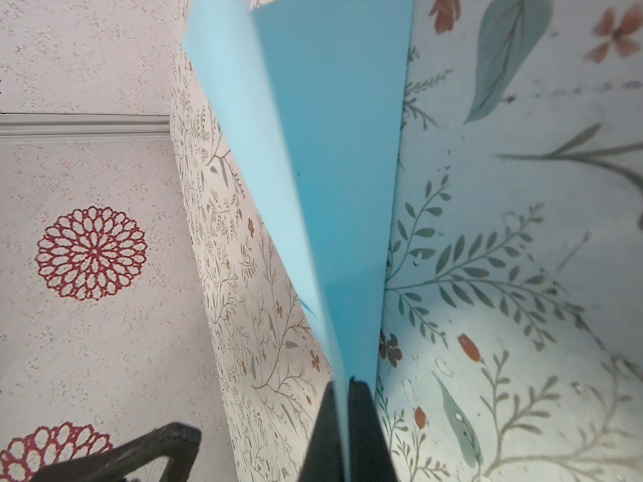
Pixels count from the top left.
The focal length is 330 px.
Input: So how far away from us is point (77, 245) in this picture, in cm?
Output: 66.5 centimetres
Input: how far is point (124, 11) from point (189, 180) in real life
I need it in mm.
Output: 247 millimetres
